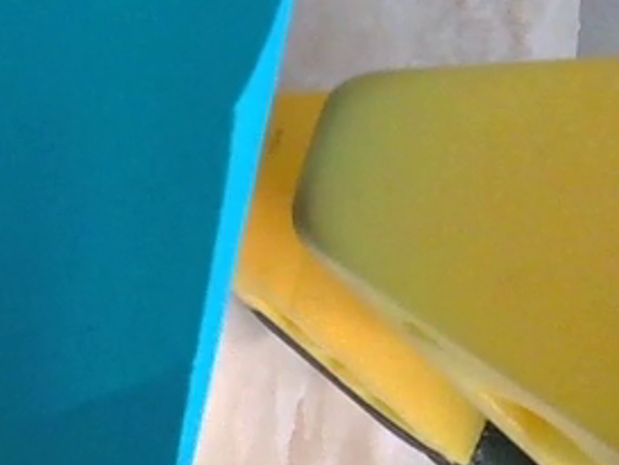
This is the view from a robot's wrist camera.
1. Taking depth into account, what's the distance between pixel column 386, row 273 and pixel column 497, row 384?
0.013m
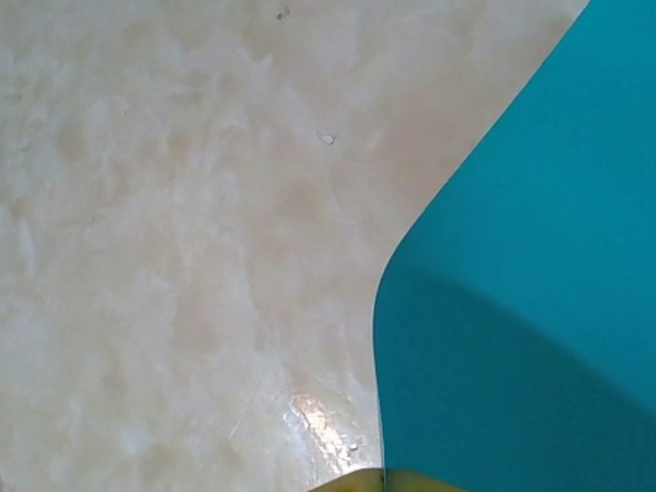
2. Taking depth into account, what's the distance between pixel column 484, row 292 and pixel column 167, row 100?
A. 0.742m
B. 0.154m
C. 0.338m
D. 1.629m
B
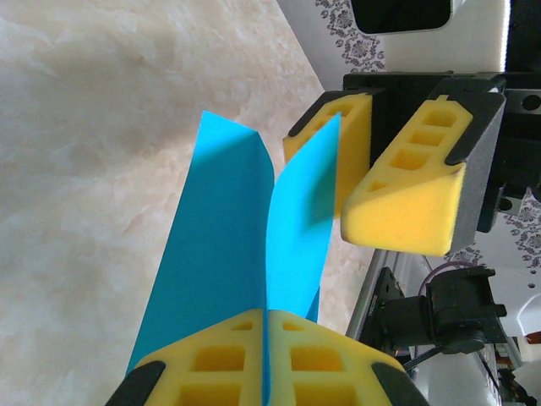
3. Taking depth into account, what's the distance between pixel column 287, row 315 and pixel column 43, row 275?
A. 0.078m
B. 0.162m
B
